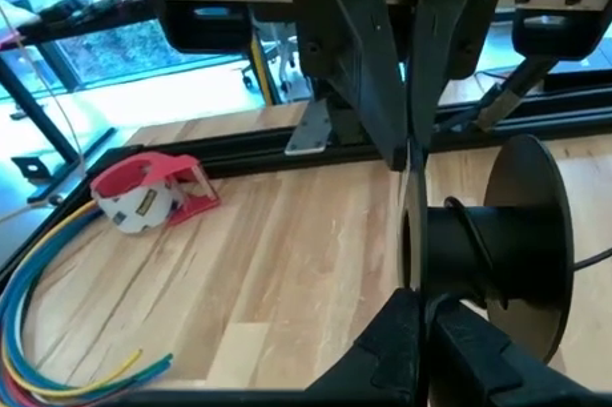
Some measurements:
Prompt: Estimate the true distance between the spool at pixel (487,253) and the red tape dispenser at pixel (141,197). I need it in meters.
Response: ~0.458 meters

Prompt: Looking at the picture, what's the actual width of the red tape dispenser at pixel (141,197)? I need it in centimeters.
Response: ~11.8 centimeters

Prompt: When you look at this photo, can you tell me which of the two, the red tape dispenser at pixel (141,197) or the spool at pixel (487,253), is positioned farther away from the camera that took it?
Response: the red tape dispenser

